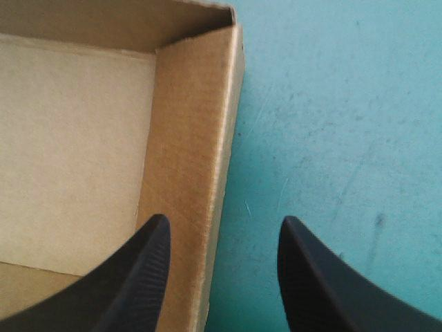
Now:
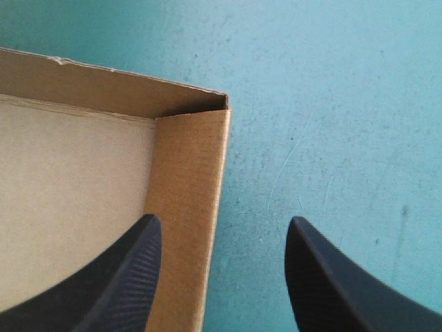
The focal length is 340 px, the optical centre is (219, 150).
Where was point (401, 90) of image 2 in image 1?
[382, 71]
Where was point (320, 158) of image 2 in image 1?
[274, 157]
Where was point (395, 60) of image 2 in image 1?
[375, 32]
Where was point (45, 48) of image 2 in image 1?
out of view
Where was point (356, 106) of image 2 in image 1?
[320, 93]
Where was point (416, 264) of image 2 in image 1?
[390, 284]
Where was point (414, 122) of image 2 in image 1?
[398, 110]
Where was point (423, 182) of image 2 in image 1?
[406, 185]
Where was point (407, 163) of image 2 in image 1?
[384, 162]
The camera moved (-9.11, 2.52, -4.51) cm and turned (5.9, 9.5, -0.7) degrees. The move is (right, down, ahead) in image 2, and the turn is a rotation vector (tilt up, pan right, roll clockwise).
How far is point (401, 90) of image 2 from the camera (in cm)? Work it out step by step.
Match in image 1: (382, 71)
Lens distortion: small
With the camera's turn undone = (382, 71) rotated by (-5.9, -9.5, 0.7) degrees = (316, 112)
Shift in x = 316 - 401 = -85 px
Pixels from centre = 316 - 219 = 97 px
Depth = (focal length * move right - pixels from centre * move ahead) / shift = (340 * (-9.11) - 97 * (-4.51)) / (-85) = (-3097.4 - (-437.47)) / (-85) = -2659.93 / (-85) = 31.3 cm
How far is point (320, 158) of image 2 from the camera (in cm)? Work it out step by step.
Match in image 1: (274, 157)
Lens distortion: small
With the camera's turn undone = (274, 157) rotated by (-5.9, -9.5, 0.7) degrees = (217, 192)
Shift in x = 217 - 320 = -103 px
Pixels from centre = 217 - 219 = -2 px
Depth = (focal length * move right - pixels from centre * move ahead) / shift = (340 * (-9.11) - (-2) * (-4.51)) / (-103) = (-3097.4 - 9.02) / (-103) = -3106.42 / (-103) = 30.2 cm
